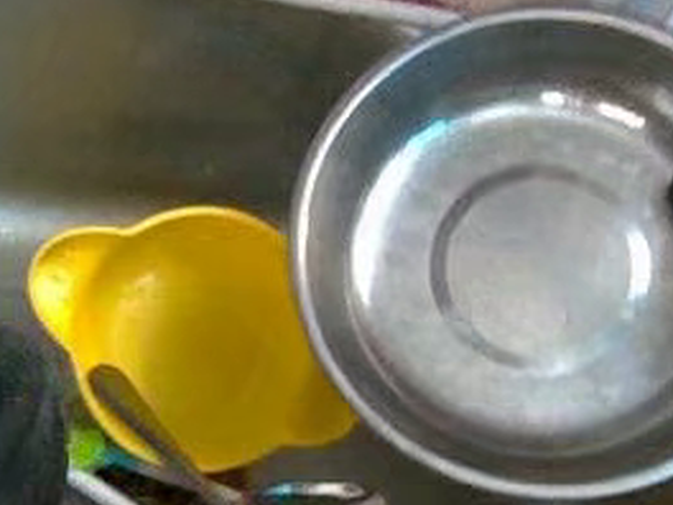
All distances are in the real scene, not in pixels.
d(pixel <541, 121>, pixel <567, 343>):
7.2 cm
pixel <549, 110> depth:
33.6 cm
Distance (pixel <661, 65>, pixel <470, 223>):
7.5 cm
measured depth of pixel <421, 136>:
33.9 cm
